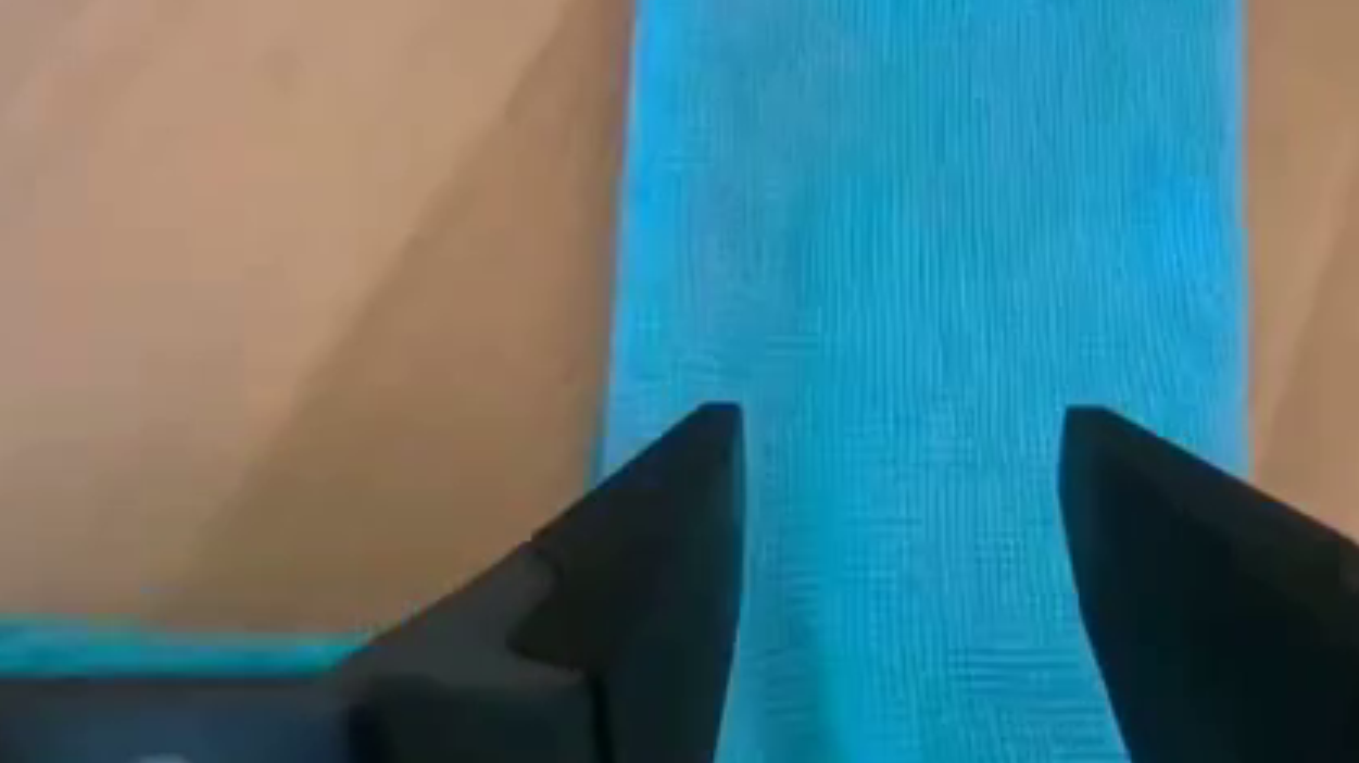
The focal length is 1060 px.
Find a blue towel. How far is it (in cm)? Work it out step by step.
Position in the image: (936, 246)
Edges: (617, 293), (1243, 293)
Size in the image = 1243 − 617 = 626 px
True size ≈ 10.5 cm
Depth = focal length × true size ÷ size in the image = 1060 × 10.5 ÷ 626 = 17.8 cm
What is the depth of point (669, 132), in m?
0.165
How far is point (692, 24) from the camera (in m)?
0.170
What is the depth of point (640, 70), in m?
0.167
